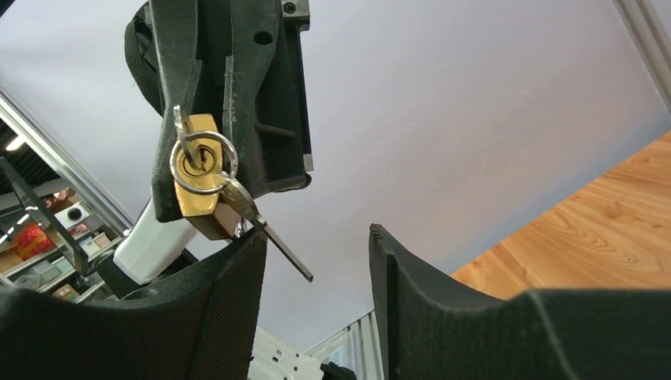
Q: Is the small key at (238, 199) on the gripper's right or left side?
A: Left
